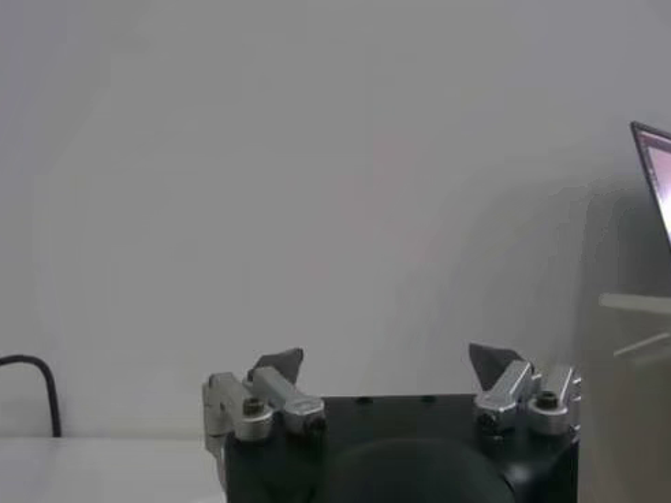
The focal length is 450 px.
What's the camera's distance to pixel (565, 81) (m)? Roughly is fine. Format: JSON
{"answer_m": 0.63}
Straight-line distance, pixel (55, 315) to pixel (409, 264) (m)? Roughly is fine. Format: JSON
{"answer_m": 0.40}
Which object, pixel (447, 294) or pixel (55, 315), has more distance to the camera? Format: JSON
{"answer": "pixel (447, 294)"}
From the camera, how far is pixel (459, 110) (m)? Roughly is fine. Format: JSON
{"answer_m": 0.59}
Depth reading at pixel (235, 196) (m)? Roughly is fine. Format: JSON
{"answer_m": 0.53}
If I drew a straight line from pixel (565, 81) to pixel (86, 70), how long would it be (m)? Roughly is fine. Format: JSON
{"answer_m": 0.61}
Tell me the distance between pixel (235, 196) and pixel (447, 294). I need it in m. Roughly is fine. Format: JSON
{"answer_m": 0.29}
